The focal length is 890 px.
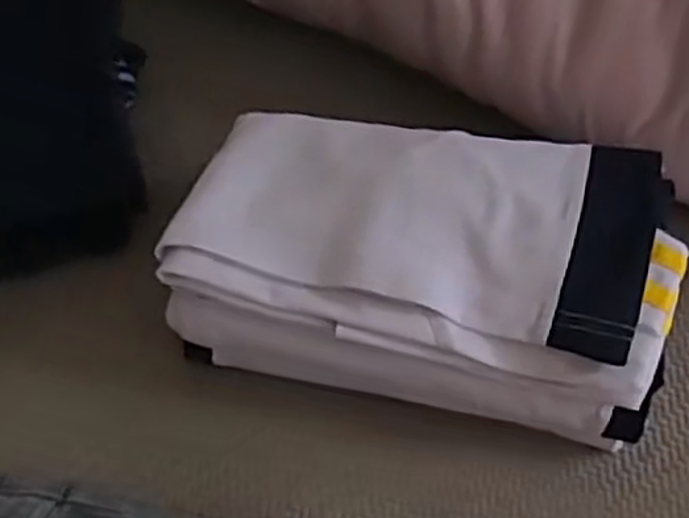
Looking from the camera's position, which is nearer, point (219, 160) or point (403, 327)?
point (403, 327)

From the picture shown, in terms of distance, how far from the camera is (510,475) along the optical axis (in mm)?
469

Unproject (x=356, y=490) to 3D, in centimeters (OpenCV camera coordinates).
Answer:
(0.6, 12.3, 46.8)

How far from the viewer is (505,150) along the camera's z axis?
47.6 cm

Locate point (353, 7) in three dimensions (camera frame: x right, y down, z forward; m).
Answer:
(0.006, -0.166, 0.589)

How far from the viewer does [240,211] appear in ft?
1.551

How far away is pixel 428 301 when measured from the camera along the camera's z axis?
1.428 ft

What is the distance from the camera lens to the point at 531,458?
1.553 ft

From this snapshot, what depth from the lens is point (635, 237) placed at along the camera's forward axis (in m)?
0.434

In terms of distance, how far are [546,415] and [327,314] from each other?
4.73 inches

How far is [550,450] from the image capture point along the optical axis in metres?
0.474

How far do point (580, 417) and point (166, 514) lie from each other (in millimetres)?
215

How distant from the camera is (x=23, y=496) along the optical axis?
46.8 centimetres

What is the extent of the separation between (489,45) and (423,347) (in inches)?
8.06

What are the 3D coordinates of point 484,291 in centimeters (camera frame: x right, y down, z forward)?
(6.9, 1.6, 43.4)

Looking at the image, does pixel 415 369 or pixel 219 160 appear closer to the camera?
pixel 415 369

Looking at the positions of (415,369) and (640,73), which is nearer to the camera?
(415,369)

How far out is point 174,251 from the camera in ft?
1.490

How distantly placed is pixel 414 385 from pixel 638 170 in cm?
16.1

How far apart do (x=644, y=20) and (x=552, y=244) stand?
14.8cm

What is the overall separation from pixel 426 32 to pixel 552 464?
0.276m
